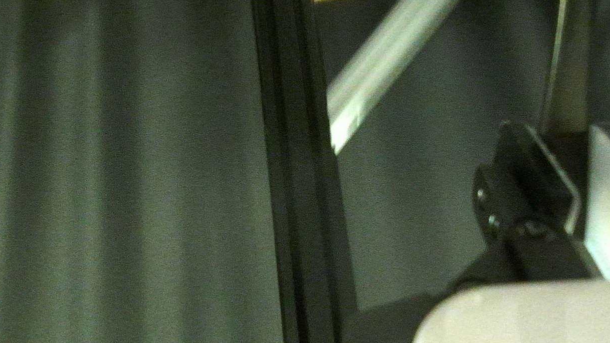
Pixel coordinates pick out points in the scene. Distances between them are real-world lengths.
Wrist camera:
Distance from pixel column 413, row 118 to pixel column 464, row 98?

About 6.6 centimeters.

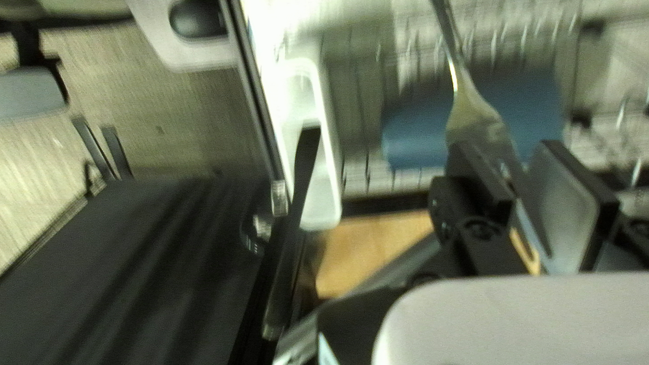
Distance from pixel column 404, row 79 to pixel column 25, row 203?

About 175.0 centimeters.

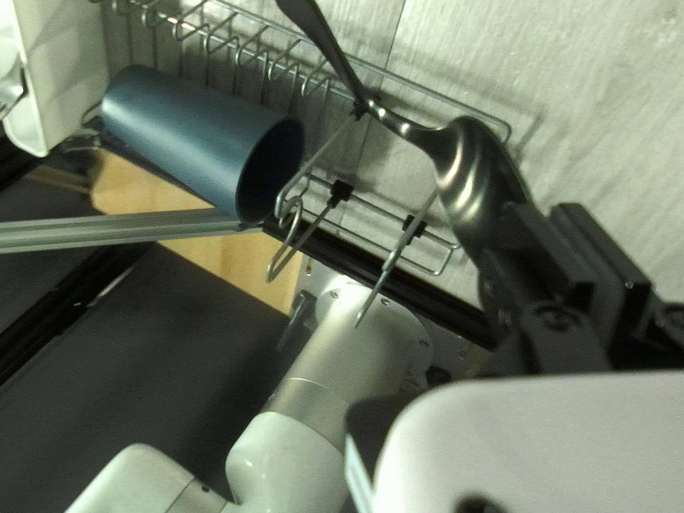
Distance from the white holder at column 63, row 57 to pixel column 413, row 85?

About 27.7 centimeters.

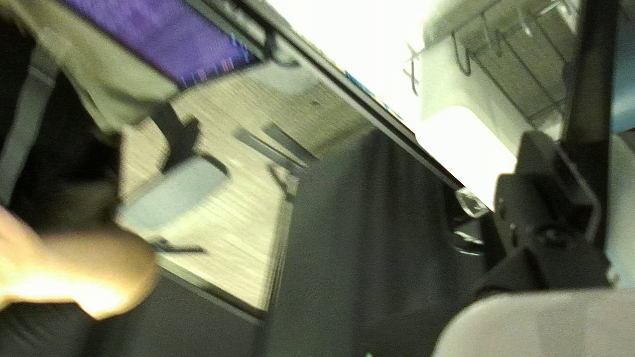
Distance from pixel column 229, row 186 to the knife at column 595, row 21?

About 185.0 centimeters.

